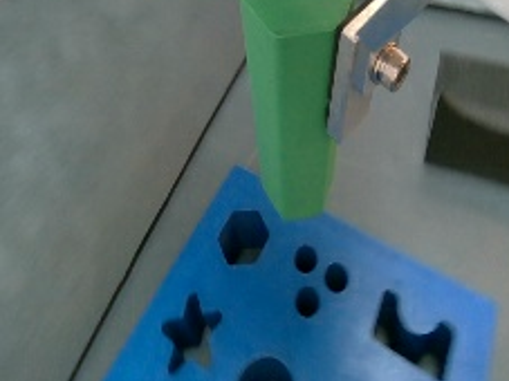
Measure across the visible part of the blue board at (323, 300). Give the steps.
Actual span ≈ 24.7 cm
Opposite edges: (155, 300), (487, 300)
Span in pixels = 487 - 155 = 332 px
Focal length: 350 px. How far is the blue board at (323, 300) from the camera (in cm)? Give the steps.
Depth = focal length · actual span / span in pixels = 350 · 24.7 / 332 = 26.0 cm
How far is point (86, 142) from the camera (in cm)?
33.7
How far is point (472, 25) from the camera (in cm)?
48.9
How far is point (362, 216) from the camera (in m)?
0.352
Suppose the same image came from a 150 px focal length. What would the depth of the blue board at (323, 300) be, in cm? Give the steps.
Depth = focal length · actual span / span in pixels = 150 · 24.7 / 332 = 11.2 cm
